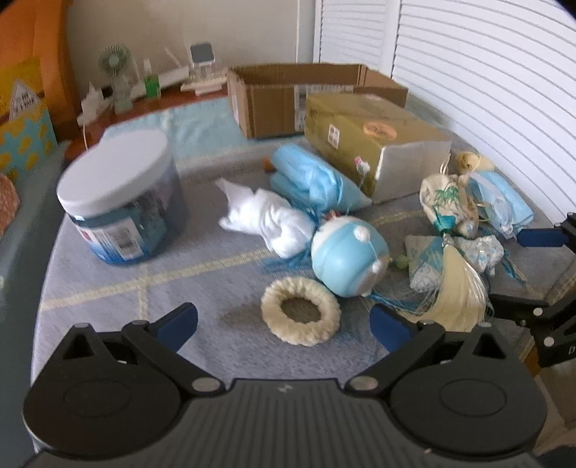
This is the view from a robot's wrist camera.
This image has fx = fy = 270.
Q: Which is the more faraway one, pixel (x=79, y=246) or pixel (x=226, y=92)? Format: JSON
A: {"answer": "pixel (x=226, y=92)"}
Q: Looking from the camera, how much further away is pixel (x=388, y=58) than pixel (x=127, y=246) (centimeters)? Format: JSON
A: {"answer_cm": 28.4}
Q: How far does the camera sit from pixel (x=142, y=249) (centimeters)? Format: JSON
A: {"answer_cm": 18.1}
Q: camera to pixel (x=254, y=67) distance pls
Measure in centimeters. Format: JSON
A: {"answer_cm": 34.1}
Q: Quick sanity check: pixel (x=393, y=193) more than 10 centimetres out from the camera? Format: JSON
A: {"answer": true}
